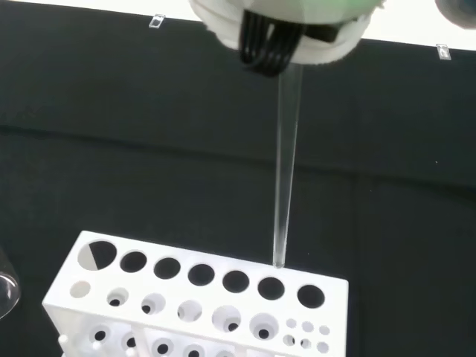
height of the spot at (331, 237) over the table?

0.0 centimeters

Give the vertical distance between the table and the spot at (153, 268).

8.6 centimeters

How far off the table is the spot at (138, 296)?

8.6 centimeters

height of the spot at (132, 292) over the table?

8.6 centimeters

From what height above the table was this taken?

41.1 centimeters

